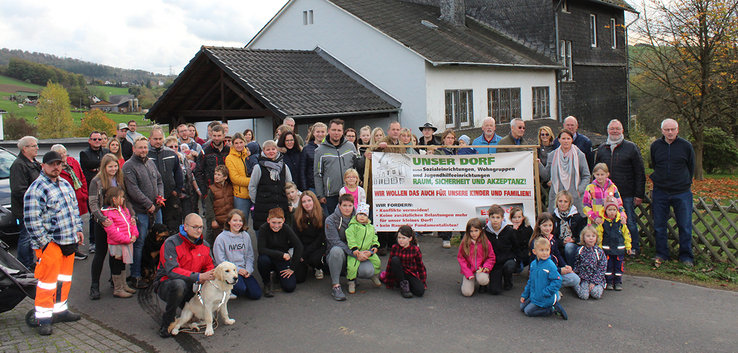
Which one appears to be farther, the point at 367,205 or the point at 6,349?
the point at 367,205

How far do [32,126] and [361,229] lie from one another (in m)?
70.0

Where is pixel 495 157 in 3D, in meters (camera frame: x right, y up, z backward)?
(1.85, 0.27, -7.82)

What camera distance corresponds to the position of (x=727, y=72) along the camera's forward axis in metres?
18.6

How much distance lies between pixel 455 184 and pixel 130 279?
4774 mm

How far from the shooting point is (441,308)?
637cm

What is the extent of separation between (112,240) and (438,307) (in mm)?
4166

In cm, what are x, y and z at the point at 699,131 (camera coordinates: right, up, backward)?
(1271, 172, -2055)

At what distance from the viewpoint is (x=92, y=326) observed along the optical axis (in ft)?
19.7

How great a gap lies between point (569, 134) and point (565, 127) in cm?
53

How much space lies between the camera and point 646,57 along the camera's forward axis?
69.7 feet

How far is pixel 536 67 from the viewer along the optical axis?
23.5 metres

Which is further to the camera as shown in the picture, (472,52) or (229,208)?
(472,52)

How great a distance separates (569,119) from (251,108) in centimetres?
1117

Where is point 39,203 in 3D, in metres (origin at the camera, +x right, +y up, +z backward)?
(-3.66, -0.30, -5.93)

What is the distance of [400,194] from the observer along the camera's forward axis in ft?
26.2

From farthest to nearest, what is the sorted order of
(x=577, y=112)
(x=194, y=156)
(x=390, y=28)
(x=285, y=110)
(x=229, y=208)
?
1. (x=577, y=112)
2. (x=390, y=28)
3. (x=285, y=110)
4. (x=194, y=156)
5. (x=229, y=208)

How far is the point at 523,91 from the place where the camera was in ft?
76.7

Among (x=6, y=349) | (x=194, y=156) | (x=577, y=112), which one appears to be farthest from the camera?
(x=577, y=112)

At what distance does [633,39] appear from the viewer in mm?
20828

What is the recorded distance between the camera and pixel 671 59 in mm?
20375

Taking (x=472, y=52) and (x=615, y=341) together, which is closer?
(x=615, y=341)

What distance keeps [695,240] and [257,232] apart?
634 cm
